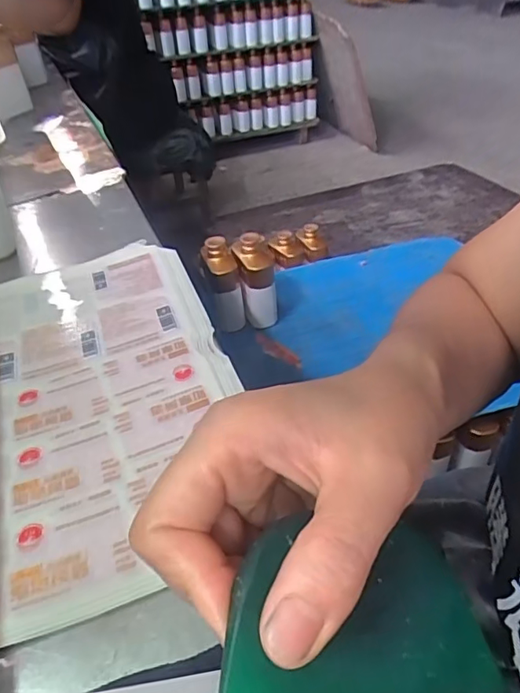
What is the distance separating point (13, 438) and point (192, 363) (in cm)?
15.0

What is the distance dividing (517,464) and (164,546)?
172mm

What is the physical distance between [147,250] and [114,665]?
43.3 cm

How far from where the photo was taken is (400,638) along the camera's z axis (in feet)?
0.497

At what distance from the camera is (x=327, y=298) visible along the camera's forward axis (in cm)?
112.3

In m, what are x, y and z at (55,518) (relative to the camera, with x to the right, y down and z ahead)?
(-0.135, 0.113, 0.349)

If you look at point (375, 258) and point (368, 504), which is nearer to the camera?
point (368, 504)

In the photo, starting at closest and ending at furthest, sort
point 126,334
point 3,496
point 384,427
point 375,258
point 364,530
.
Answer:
point 364,530 < point 384,427 < point 3,496 < point 126,334 < point 375,258

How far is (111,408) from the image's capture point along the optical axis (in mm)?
420

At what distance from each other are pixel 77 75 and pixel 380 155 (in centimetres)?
153.1

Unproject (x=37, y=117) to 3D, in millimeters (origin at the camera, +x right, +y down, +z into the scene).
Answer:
(-512, -526, 1216)

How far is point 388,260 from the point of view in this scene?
123.6 centimetres

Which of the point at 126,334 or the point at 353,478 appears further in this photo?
the point at 126,334

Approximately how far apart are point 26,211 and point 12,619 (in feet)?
1.963

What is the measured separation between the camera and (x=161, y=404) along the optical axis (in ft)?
1.364

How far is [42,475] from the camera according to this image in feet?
1.238

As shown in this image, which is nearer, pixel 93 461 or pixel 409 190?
pixel 93 461

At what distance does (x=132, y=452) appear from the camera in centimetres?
38.4

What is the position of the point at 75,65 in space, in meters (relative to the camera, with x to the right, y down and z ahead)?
(-0.550, -0.838, 1.579)

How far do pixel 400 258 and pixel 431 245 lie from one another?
0.120 m

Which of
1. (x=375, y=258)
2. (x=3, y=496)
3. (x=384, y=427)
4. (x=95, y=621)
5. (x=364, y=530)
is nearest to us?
(x=364, y=530)

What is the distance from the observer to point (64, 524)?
344 millimetres

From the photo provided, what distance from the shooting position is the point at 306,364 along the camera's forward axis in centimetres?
97.1
